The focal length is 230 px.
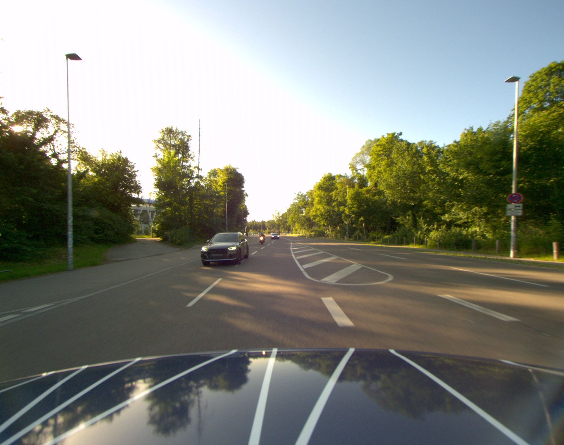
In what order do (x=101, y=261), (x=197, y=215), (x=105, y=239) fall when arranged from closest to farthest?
(x=101, y=261), (x=105, y=239), (x=197, y=215)

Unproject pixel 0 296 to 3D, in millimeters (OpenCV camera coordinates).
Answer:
(-8456, 2228, 6454)

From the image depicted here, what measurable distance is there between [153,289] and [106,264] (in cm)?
894

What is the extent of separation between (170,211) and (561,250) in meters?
34.6

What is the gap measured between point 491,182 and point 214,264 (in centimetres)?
1943

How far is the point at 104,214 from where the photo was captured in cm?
2207

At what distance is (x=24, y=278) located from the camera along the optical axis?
870 centimetres

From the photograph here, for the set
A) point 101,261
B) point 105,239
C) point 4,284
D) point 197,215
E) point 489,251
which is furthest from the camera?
point 197,215

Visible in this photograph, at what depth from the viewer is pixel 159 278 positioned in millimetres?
8713

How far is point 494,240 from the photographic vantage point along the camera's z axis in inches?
620

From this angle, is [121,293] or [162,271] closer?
[121,293]

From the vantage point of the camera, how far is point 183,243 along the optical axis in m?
25.6

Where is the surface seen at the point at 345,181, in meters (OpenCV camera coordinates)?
(13.41, -8.65, 49.61)

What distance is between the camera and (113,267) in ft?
39.2

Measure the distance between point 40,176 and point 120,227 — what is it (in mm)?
11526

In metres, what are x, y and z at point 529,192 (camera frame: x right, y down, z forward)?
(19.06, -2.28, 18.31)

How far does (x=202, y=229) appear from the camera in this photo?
40.9m

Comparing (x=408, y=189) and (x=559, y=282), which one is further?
(x=408, y=189)

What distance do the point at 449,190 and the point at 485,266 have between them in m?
12.2

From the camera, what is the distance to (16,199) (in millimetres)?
11473

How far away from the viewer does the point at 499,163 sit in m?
16.2

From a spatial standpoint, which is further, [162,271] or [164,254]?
[164,254]

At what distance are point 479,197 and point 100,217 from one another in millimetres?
33177
